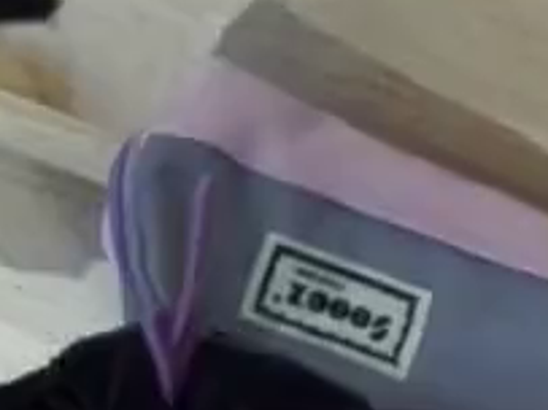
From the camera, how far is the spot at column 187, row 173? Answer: Roughly 8.5 inches from the viewpoint.
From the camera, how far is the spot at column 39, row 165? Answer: Roughly 12.2 inches from the viewpoint.
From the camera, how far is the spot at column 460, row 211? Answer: Roughly 9.2 inches from the viewpoint.
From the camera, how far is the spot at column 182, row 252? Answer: Roughly 8.3 inches from the viewpoint.
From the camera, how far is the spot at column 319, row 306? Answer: Roughly 8.7 inches from the viewpoint.
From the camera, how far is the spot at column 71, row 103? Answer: Roughly 11.7 inches from the viewpoint.
